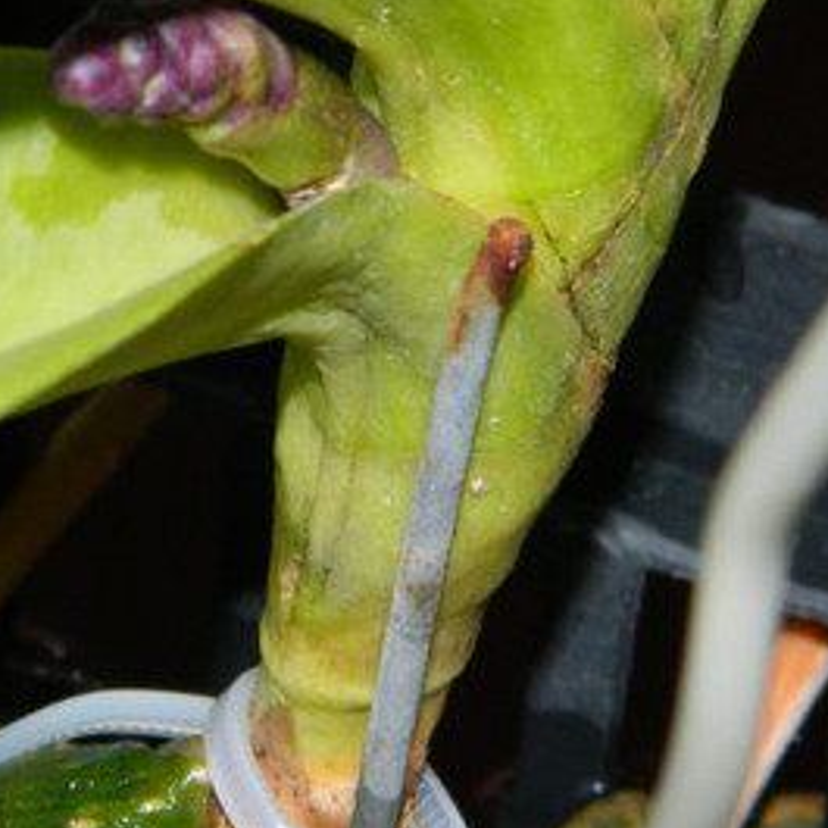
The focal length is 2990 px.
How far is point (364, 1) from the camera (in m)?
0.210
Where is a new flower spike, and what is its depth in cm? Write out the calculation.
Pixel: (223, 92)
Opposite edges: (70, 29), (392, 160)
Span in pixels = sqrt((392 - 70)**2 + (160 - 29)**2) = 348 px
True span ~ 2.4 cm
Depth = focal length * true span / span in pixels = 2990 * 2.4 / 348 = 20.6 cm
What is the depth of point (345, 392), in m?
0.226
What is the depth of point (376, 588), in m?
0.231
